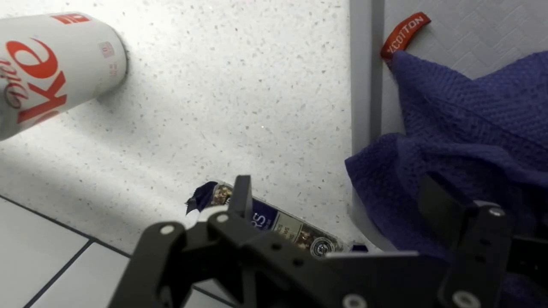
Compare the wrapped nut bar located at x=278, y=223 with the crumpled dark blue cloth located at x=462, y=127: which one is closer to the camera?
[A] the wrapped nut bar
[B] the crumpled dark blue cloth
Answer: [B] the crumpled dark blue cloth
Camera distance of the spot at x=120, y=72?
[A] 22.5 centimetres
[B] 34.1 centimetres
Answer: [A] 22.5 centimetres
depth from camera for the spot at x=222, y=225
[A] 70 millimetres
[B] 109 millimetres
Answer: [B] 109 millimetres
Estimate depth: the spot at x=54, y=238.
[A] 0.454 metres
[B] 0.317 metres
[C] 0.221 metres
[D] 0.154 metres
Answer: [B] 0.317 metres
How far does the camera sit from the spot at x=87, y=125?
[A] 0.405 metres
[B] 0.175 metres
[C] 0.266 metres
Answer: [C] 0.266 metres
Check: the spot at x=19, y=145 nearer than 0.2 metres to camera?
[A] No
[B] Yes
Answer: [A] No
